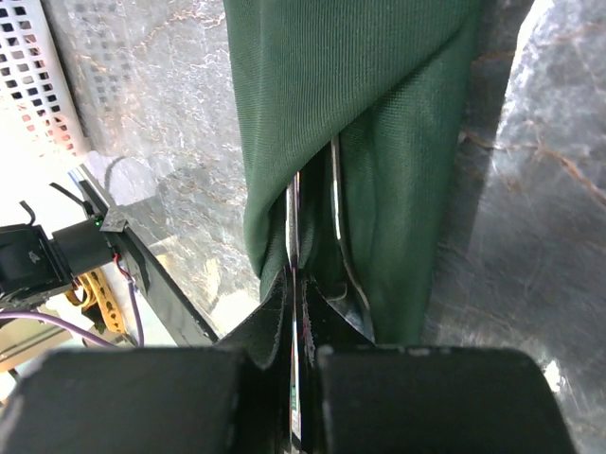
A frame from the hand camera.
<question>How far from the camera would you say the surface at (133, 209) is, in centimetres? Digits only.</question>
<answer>37.2</answer>
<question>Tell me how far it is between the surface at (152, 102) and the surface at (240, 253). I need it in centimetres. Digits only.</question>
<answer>10.7</answer>
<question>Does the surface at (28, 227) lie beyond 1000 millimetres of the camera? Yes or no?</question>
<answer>No.</answer>
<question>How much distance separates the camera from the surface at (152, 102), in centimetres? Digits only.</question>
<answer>22.3</answer>
